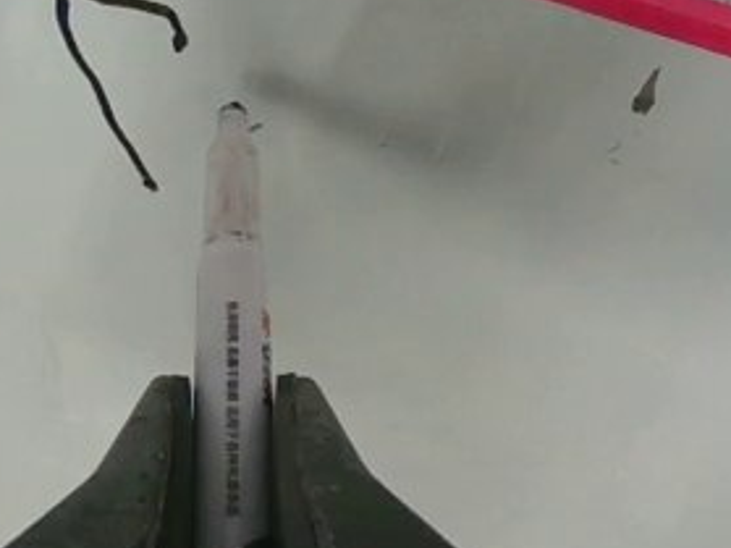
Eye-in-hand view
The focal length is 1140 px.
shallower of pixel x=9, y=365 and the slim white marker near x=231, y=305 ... slim white marker near x=231, y=305
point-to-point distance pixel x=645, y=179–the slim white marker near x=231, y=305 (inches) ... 3.2
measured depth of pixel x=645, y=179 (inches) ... 7.3
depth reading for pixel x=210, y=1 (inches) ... 7.1
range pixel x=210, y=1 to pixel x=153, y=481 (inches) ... 4.0
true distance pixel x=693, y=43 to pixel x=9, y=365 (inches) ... 6.4
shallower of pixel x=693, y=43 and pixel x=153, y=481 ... pixel x=153, y=481
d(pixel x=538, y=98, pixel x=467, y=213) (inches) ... 1.0
